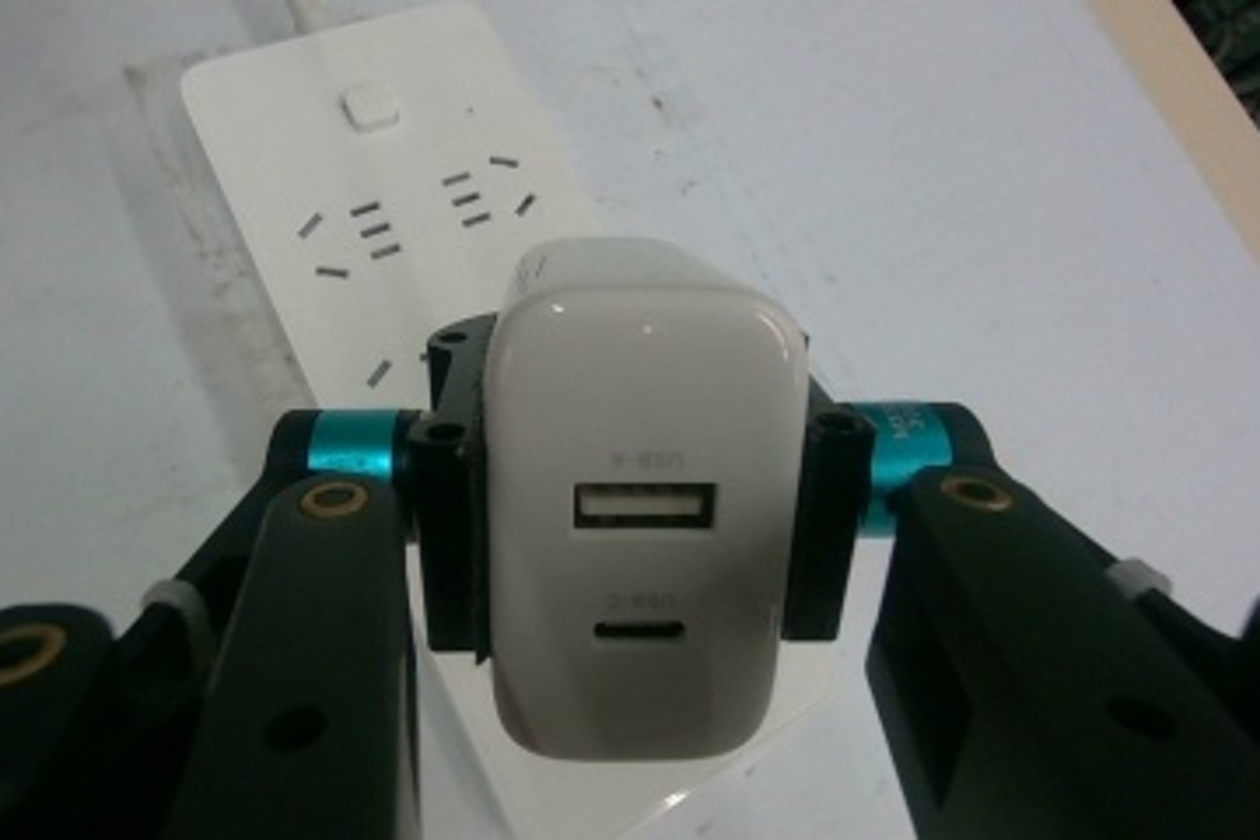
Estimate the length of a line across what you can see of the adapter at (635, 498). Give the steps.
Actual span: about 3.3 cm
Edge pixels: (491, 498), (796, 498)
Span in pixels = 796 - 491 = 305 px
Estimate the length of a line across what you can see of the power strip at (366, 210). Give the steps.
Actual span: about 8.5 cm
Edge pixels: (257, 259), (548, 130)
Span in pixels = sqrt((548 - 257)^2 + (259 - 130)^2) = 318 px
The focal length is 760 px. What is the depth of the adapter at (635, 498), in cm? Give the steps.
Distance from the camera = focal length * actual span / span in pixels = 760 * 3.3 / 305 = 8.2 cm
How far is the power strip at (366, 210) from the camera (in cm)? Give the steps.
Distance from the camera = focal length * actual span / span in pixels = 760 * 8.5 / 318 = 20.3 cm
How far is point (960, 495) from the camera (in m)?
0.077
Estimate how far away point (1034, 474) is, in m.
0.248
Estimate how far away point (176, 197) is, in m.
0.214
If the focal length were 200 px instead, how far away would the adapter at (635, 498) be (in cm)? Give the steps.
Distance from the camera = focal length * actual span / span in pixels = 200 * 3.3 / 305 = 2.2 cm
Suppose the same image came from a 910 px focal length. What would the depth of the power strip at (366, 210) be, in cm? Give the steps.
Distance from the camera = focal length * actual span / span in pixels = 910 * 8.5 / 318 = 24.3 cm
